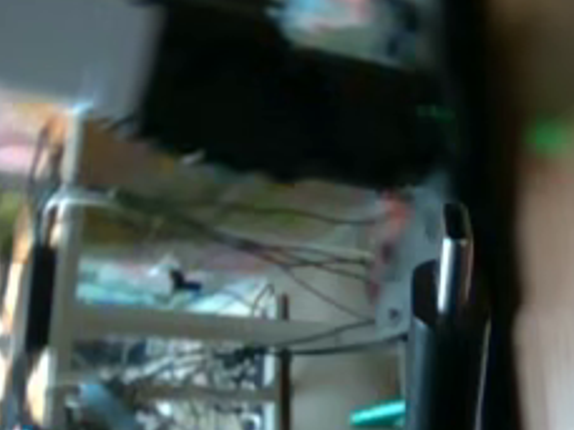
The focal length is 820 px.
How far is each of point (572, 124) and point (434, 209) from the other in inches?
3.04

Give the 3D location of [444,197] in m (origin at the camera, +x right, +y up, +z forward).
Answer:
(0.074, 0.008, 0.377)

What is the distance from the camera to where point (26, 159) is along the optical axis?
1667 millimetres

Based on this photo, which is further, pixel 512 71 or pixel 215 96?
pixel 512 71

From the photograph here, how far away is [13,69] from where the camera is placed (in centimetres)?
30.9

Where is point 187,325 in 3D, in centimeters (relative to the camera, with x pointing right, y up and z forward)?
(-19.6, -22.8, 172.1)

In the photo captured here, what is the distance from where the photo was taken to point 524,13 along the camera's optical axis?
0.379 m

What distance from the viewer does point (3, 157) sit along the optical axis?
5.484 ft

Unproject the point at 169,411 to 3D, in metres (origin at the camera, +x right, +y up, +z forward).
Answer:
(-0.481, -0.836, 3.563)

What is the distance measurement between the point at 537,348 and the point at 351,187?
11.4 cm

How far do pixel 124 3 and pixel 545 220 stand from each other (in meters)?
0.192

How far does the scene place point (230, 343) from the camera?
1.758 metres

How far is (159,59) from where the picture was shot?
0.321m

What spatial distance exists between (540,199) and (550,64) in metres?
0.062

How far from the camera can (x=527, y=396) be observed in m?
0.342

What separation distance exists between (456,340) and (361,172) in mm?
302

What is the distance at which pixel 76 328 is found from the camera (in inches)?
61.35

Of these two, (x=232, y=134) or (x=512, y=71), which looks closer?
(x=232, y=134)

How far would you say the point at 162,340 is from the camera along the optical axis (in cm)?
169.9

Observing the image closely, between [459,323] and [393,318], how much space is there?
313 millimetres
